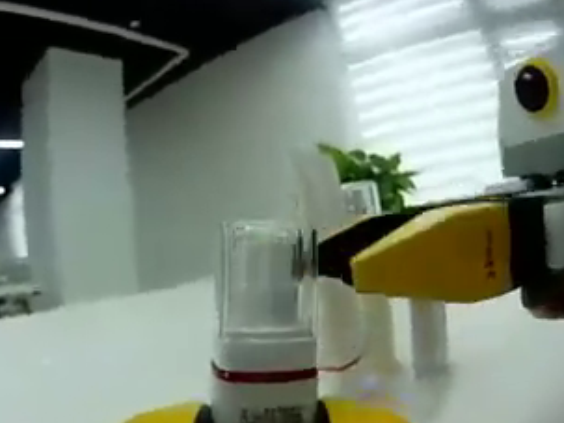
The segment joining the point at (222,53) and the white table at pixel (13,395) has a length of 344.4 centimeters.
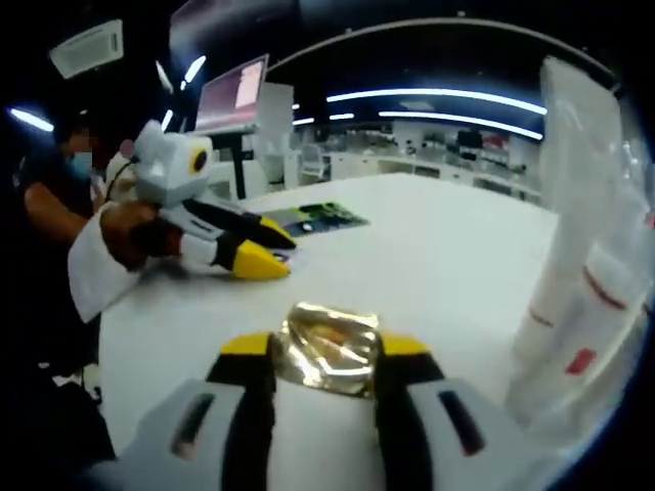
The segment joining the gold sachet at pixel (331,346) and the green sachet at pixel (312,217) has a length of 24.3 centimeters.
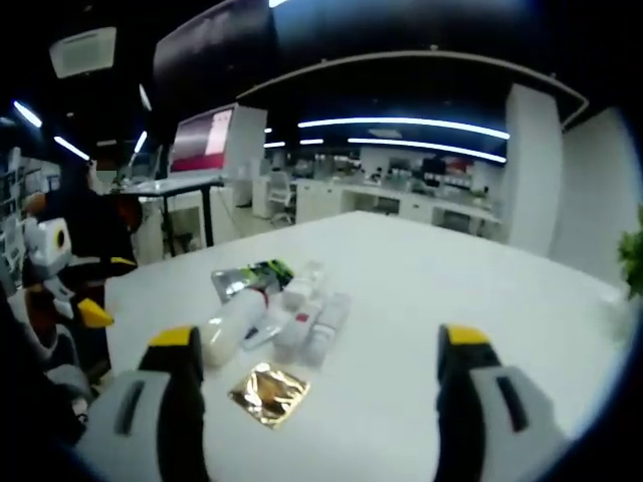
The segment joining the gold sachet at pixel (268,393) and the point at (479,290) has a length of 45.7 centimeters.
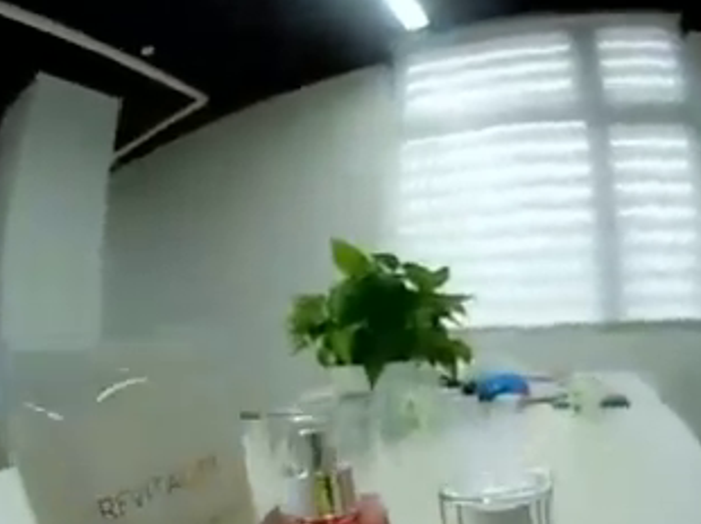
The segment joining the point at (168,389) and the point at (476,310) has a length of 233.6 centimeters.
